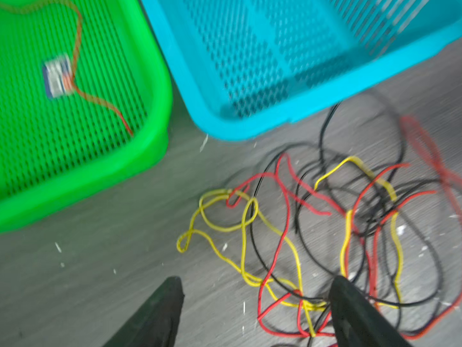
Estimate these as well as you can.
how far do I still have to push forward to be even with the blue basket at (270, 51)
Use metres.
0.259
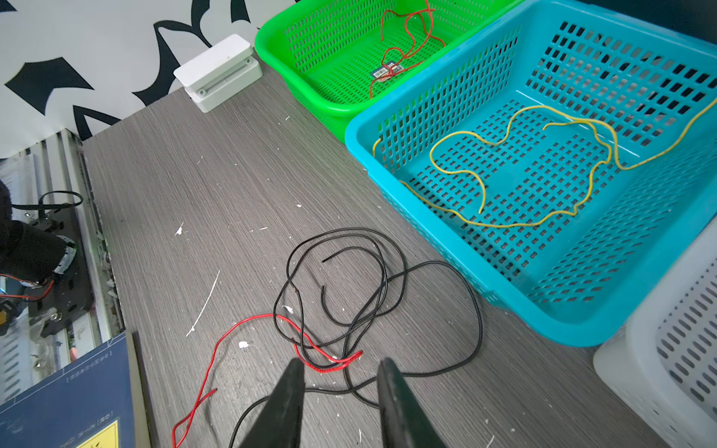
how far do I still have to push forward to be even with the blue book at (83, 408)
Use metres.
0.088
